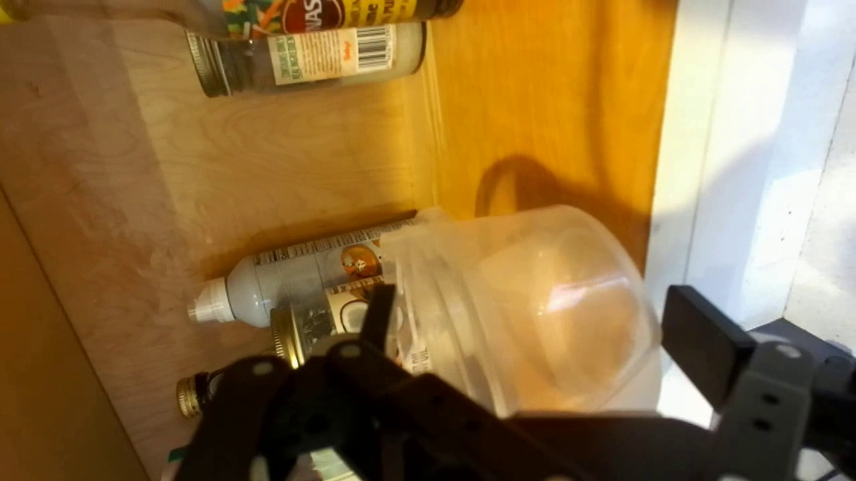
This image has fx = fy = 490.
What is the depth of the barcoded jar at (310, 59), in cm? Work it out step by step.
True size ≈ 14.0 cm
Opposite edges: (194, 64), (423, 55)
Apparent size = √((423 - 194)² + (64 - 55)²) = 229 px
Depth = focal length × true size / apparent size = 490 × 14.0 / 229 = 30.0 cm
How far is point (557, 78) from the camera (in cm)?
19.7
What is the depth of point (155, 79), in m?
0.34
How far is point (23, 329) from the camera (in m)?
0.32
